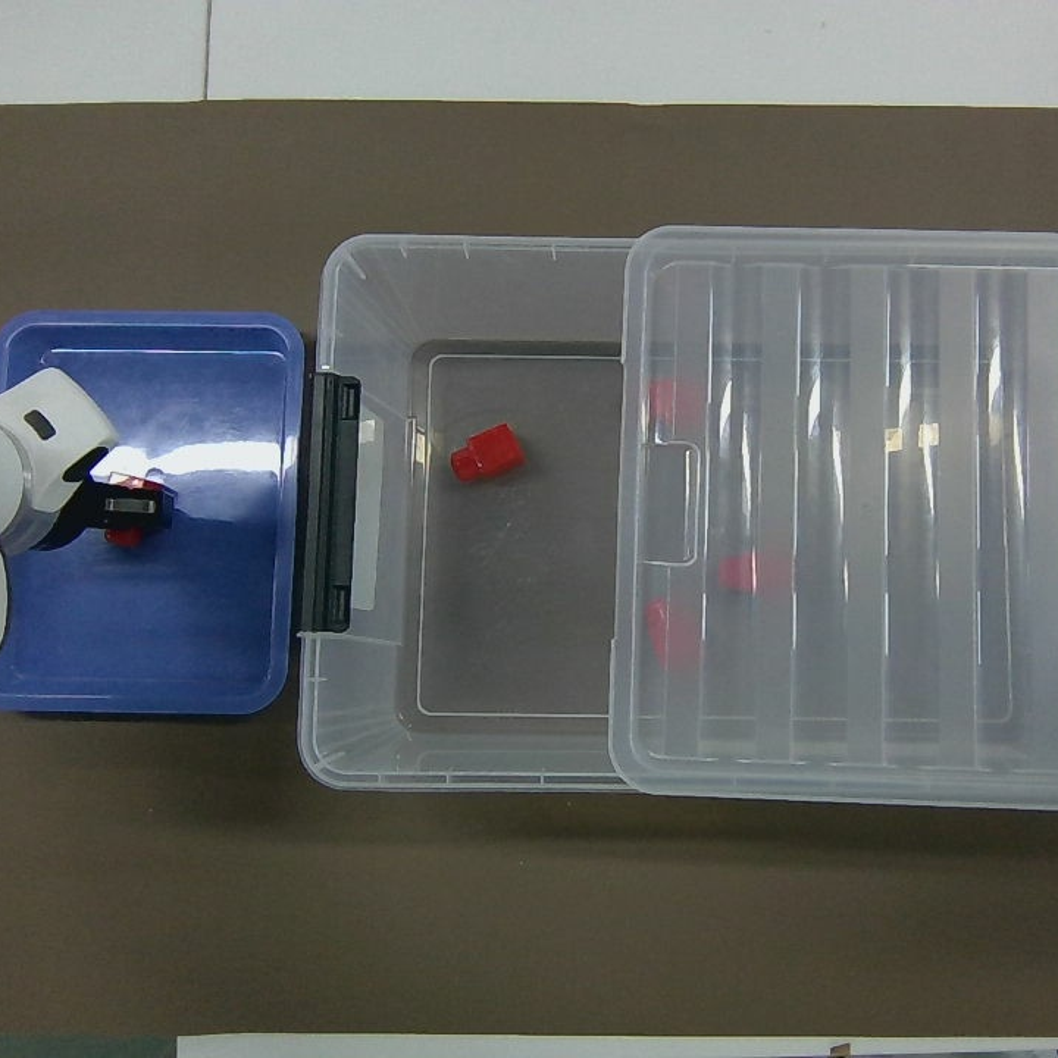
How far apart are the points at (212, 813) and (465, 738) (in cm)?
21.5
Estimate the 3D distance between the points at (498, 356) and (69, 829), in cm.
52.6
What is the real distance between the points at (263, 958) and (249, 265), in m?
0.586
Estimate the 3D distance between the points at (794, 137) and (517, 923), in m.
0.714
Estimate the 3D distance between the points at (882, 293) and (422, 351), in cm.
39.8
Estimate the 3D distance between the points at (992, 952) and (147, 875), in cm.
68.9
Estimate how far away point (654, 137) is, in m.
0.893
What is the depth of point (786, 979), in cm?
81.5
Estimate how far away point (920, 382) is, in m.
0.692
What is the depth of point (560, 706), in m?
0.840
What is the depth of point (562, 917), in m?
0.819
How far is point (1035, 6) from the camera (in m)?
0.916
